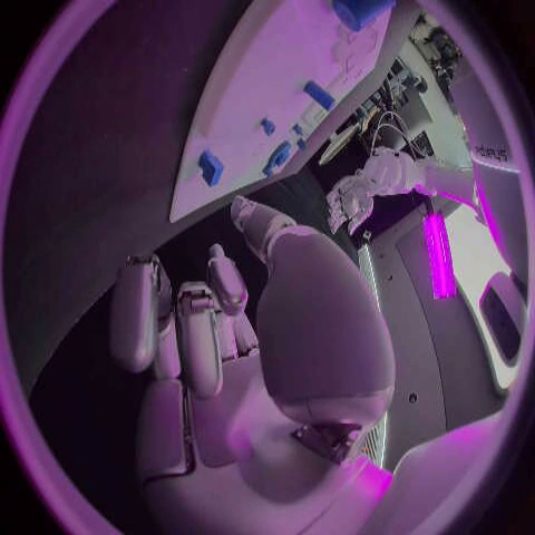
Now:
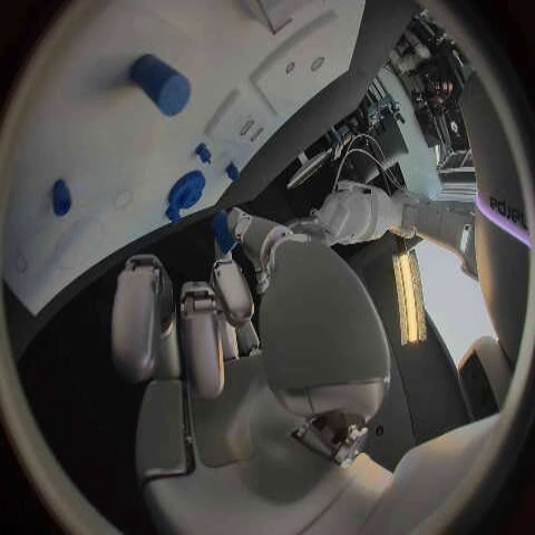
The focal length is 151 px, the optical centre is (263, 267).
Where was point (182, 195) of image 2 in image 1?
[277, 158]
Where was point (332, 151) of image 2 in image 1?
[359, 125]
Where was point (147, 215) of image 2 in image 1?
[257, 169]
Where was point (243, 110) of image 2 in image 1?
[321, 106]
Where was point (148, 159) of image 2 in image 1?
[280, 129]
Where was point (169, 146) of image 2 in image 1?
[289, 124]
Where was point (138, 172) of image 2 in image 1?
[273, 135]
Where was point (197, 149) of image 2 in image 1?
[295, 128]
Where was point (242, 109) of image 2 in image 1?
[321, 106]
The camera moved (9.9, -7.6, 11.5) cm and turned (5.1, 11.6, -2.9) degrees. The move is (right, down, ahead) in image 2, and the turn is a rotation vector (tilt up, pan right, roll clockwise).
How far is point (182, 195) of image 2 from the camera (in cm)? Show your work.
Same point in image 1: (277, 158)
Lens distortion: too large to triangulate
Estimated depth ≈ 19.6 cm
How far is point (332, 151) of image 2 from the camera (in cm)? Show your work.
Same point in image 1: (359, 125)
Lens distortion: too large to triangulate
Estimated depth ≈ 125.6 cm
